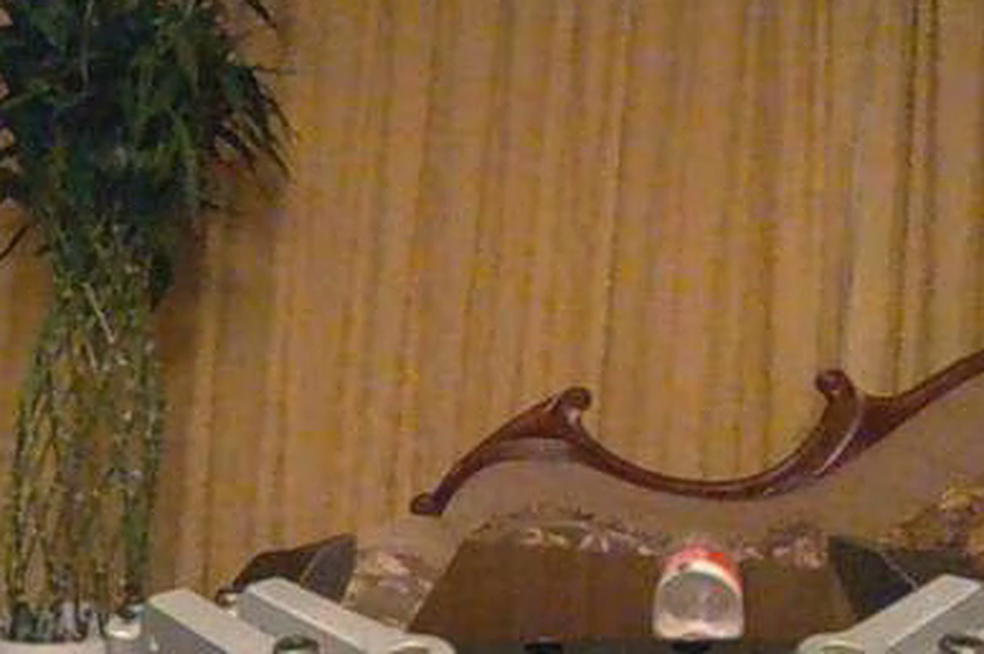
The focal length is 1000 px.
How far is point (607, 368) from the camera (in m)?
2.67
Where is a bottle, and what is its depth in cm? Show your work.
Pixel: (701, 589)
Opposite edges: (655, 589), (741, 589)
Apparent size = 741 - 655 = 86 px
True size ~ 6.2 cm
Depth = focal length * true size / apparent size = 1000 * 6.2 / 86 = 72.1 cm
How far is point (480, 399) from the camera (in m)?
2.69
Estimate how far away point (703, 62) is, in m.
2.66
